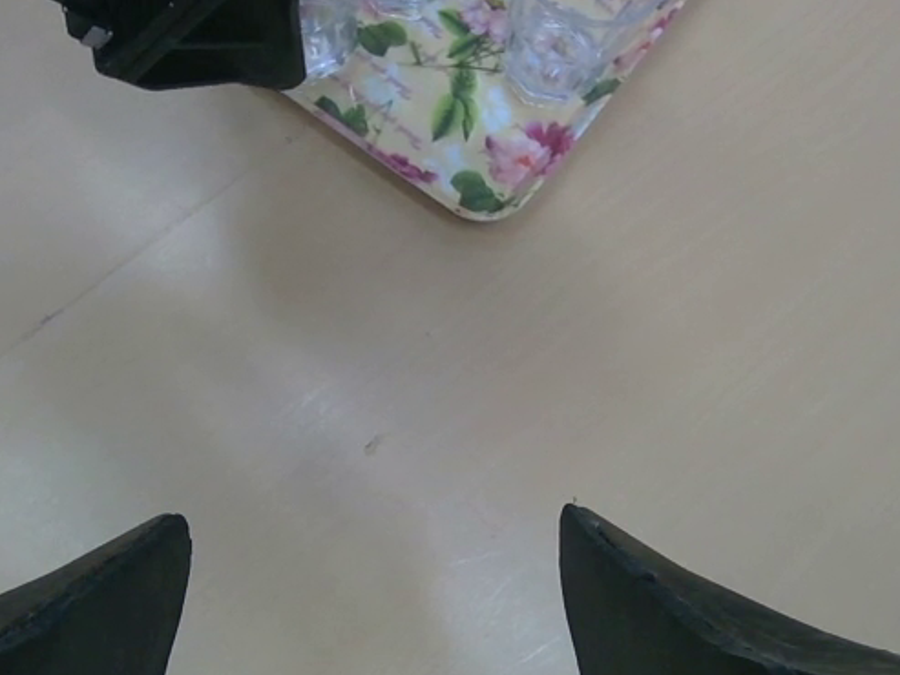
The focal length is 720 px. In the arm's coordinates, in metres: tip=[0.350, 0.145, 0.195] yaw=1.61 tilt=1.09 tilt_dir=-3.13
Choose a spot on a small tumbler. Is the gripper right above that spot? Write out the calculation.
Small tumbler: pixel (566, 37)
Spot straight below the gripper: (369, 561)
Error right in the picture ≈ 0.098 m
Error up in the picture ≈ 0.250 m
Picture right, in the arm's axes = (cos(yaw), sin(yaw)) = (cos(1.61), sin(1.61)) = (-0.039, 0.999)
Picture up, in the arm's axes = (-sin(yaw), cos(yaw)) = (-0.999, -0.039)
Move = error right × picture right + error up × picture up = 0.098 × (-0.039, 0.999) + 0.250 × (-0.999, -0.039) = (-0.254, 0.088) m
New position = tip + move = (0.350, 0.145) + (-0.254, 0.088) = (0.096, 0.233) m
Length of the move = √((-0.254)² + 0.088²) = 0.269 m
Lined up (within 0.02 m)? 0.269 ≥ 0.02, so no
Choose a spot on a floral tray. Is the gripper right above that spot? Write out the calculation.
Floral tray: pixel (424, 99)
Spot straight below the gripper: (369, 561)
Error right in the picture ≈ 0.028 m
Error up in the picture ≈ 0.217 m
Picture right, in the arm's axes = (cos(yaw), sin(yaw)) = (cos(1.61), sin(1.61)) = (-0.039, 0.999)
Picture up, in the arm's axes = (-sin(yaw), cos(yaw)) = (-0.999, -0.039)
Move = error right × picture right + error up × picture up = 0.028 × (-0.039, 0.999) + 0.217 × (-0.999, -0.039) = (-0.218, 0.020) m
New position = tip + move = (0.350, 0.145) + (-0.218, 0.020) = (0.132, 0.165) m
Length of the move = √((-0.218)² + 0.020²) = 0.219 m
Lined up (within 0.02 m)? 0.219 ≥ 0.02, so no
